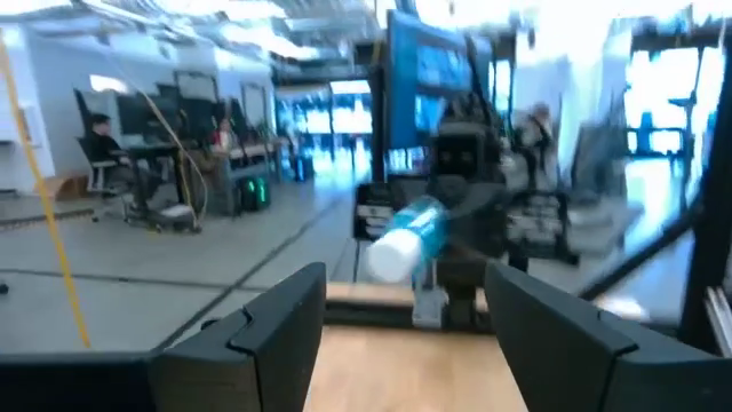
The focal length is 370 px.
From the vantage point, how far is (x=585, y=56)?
4586 mm

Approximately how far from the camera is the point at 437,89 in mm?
1272

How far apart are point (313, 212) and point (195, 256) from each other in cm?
175.7

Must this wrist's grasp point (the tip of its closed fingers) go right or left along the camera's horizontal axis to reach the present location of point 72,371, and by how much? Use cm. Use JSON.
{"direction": "left", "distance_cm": 4.0}

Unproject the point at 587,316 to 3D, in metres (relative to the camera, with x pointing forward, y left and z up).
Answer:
(0.071, -0.042, -0.021)

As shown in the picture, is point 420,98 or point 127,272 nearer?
point 420,98

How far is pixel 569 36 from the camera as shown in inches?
179.87

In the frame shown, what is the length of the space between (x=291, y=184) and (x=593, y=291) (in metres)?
5.638

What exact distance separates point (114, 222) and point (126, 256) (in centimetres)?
148.1

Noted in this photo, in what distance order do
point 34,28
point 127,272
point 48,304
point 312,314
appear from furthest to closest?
point 34,28
point 127,272
point 48,304
point 312,314

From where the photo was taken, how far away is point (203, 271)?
3097 millimetres

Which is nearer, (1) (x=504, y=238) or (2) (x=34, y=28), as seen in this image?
(1) (x=504, y=238)

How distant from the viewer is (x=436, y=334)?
2.083 feet

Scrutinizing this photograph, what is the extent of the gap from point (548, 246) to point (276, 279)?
9.233 ft

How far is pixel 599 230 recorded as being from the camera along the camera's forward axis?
0.967 m

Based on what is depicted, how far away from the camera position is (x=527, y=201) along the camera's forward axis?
31.5cm

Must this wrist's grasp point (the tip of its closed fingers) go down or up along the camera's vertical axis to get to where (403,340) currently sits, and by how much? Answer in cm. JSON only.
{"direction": "down", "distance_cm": 20.1}

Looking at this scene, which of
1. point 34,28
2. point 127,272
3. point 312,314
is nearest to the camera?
point 312,314

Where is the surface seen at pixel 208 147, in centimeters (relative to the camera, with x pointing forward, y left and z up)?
(464.3, 201.3, 78.8)

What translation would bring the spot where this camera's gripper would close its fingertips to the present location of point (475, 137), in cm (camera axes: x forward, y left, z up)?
(21.3, -8.2, 8.2)

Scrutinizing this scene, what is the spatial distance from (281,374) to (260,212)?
5110 millimetres

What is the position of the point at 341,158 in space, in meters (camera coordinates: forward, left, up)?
(5.703, 0.422, 0.786)

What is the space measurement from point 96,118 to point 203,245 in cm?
215.8

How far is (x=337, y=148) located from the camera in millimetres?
5669

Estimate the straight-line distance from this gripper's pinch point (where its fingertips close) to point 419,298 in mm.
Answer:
637

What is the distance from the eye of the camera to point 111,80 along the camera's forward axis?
16.420 feet

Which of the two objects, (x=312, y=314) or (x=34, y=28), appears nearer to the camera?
(x=312, y=314)
